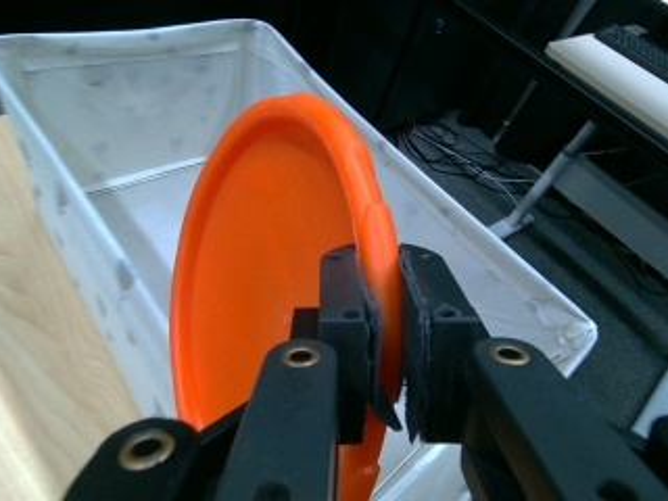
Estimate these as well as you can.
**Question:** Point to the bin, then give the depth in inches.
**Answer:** (97, 94), 18.0in

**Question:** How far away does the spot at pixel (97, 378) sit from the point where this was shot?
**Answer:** 16.1in.

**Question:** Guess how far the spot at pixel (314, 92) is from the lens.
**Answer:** 19.4in.

